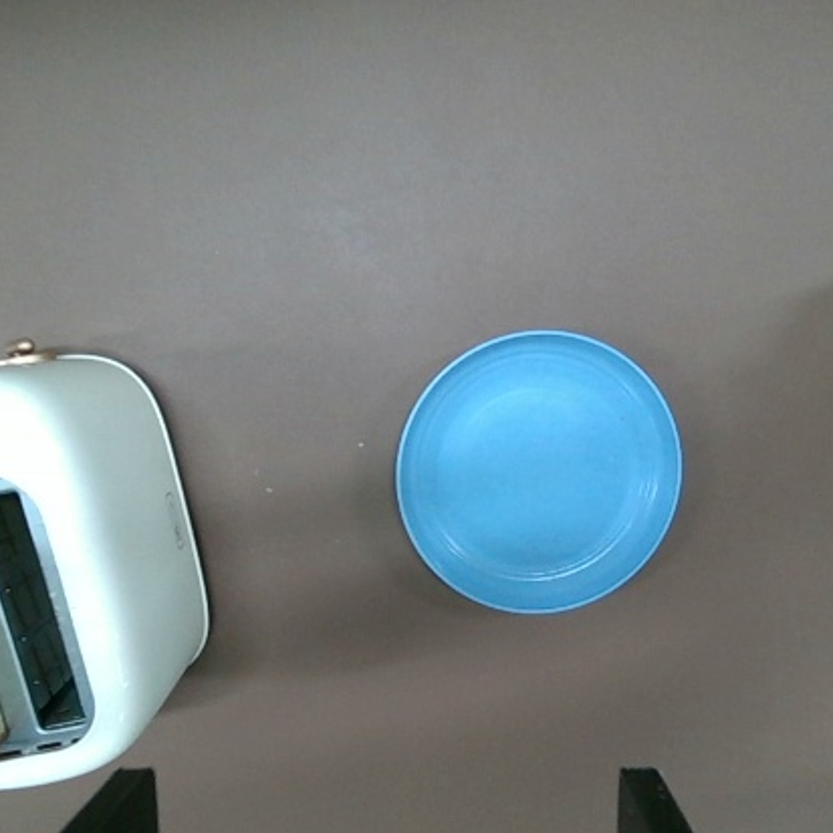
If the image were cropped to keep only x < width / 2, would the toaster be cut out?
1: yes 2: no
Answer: 2
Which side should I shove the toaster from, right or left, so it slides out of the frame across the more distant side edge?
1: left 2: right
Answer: 1
